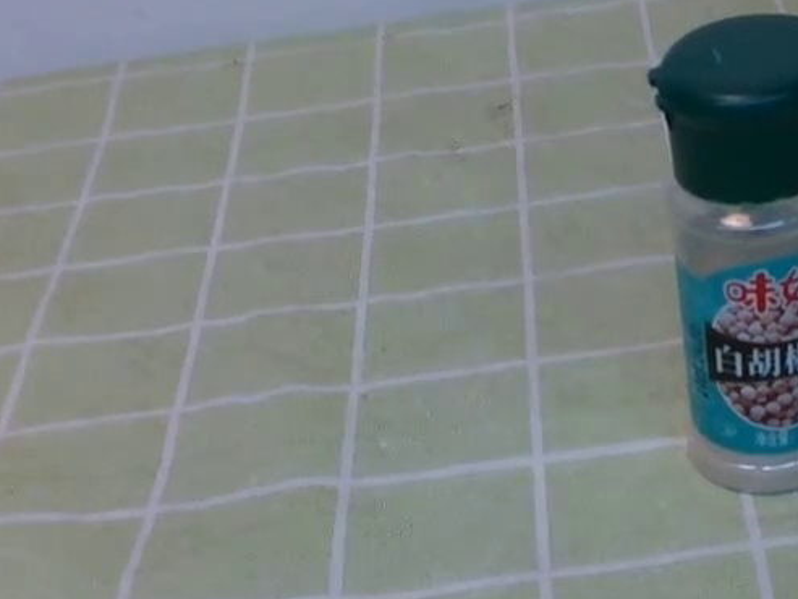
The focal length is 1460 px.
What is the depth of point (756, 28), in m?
0.291
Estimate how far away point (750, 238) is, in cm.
29.6
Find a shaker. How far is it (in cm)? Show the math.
Pixel: (761, 254)
Edges: (745, 492), (749, 15)
Size in the image = sqrt((749 - 745)**2 + (492 - 15)**2) = 477 px
Actual size ~ 10.6 cm
Distance from the camera = focal length * actual size / size in the image = 1460 * 10.6 / 477 = 32.4 cm
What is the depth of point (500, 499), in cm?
34.9
